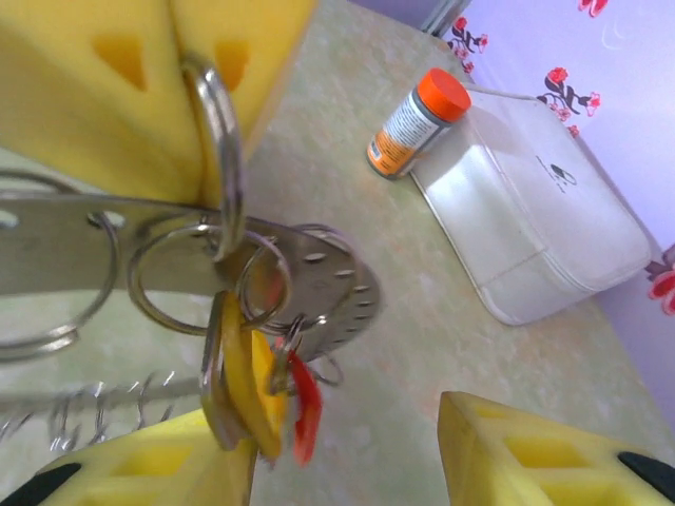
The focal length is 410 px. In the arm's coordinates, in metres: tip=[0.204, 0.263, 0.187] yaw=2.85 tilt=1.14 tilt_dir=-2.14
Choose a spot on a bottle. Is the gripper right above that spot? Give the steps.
Bottle: pixel (417, 125)
Going straight down, the gripper lands at: (181, 494)
Error right in the picture ≈ 0.137 m
Error up in the picture ≈ 0.302 m
Picture right, in the arm's axes = (cos(yaw), sin(yaw)) = (cos(2.85), sin(2.85)) = (-0.958, 0.287)
Picture up, in the arm's axes = (-sin(yaw), cos(yaw)) = (-0.287, -0.958)
Move = error right × picture right + error up × picture up = 0.137 × (-0.958, 0.287) + 0.302 × (-0.287, -0.958) = (-0.218, -0.250) m
Target = tip + move = (0.204, 0.263) + (-0.218, -0.250) = (-0.014, 0.013) m
Length of the move = √((-0.218)² + (-0.250)²) = 0.332 m
Lined up (within 0.02 m)? 0.332 ≥ 0.02, so no
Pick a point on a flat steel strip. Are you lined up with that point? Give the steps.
Flat steel strip: pixel (63, 242)
Going straight down, the gripper lands at: (181, 494)
Error right in the picture ≈ -0.060 m
Error up in the picture ≈ 0.010 m
Picture right, in the arm's axes = (cos(yaw), sin(yaw)) = (cos(2.85), sin(2.85)) = (-0.958, 0.287)
Picture up, in the arm's axes = (-sin(yaw), cos(yaw)) = (-0.287, -0.958)
Move = error right × picture right + error up × picture up = -0.060 × (-0.958, 0.287) + 0.010 × (-0.287, -0.958) = (0.055, -0.027) m
Target = tip + move = (0.204, 0.263) + (0.055, -0.027) = (0.259, 0.236) m
Length of the move = √(0.055² + (-0.027)²) = 0.061 m
Lined up (within 0.02 m)? 0.061 ≥ 0.02, so no
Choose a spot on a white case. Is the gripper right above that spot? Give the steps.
White case: pixel (538, 233)
Going straight down, the gripper lands at: (181, 494)
Error right in the picture ≈ 0.253 m
Error up in the picture ≈ 0.207 m
Picture right, in the arm's axes = (cos(yaw), sin(yaw)) = (cos(2.85), sin(2.85)) = (-0.958, 0.287)
Picture up, in the arm's axes = (-sin(yaw), cos(yaw)) = (-0.287, -0.958)
Move = error right × picture right + error up × picture up = 0.253 × (-0.958, 0.287) + 0.207 × (-0.287, -0.958) = (-0.302, -0.126) m
Target = tip + move = (0.204, 0.263) + (-0.302, -0.126) = (-0.098, 0.137) m
Length of the move = √((-0.302)² + (-0.126)²) = 0.327 m
Lined up (within 0.02 m)? 0.327 ≥ 0.02, so no
